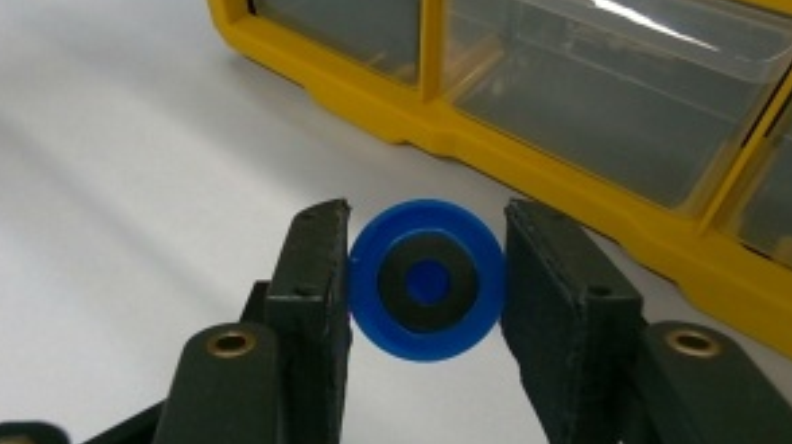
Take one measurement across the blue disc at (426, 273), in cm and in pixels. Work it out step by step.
Real size ≈ 2.4 cm
Endpoints: (426, 200), (426, 359)
Size in pixels = 359 - 200 = 159 px
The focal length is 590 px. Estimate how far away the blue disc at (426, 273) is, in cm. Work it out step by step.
Depth = focal length · real size / size in pixels = 590 · 2.4 / 159 = 8.9 cm
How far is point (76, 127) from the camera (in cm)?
29.2
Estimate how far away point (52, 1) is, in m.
0.38
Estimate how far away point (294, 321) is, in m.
0.07
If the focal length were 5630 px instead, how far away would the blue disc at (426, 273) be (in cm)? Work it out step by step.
Depth = focal length · real size / size in pixels = 5630 · 2.4 / 159 = 85.0 cm
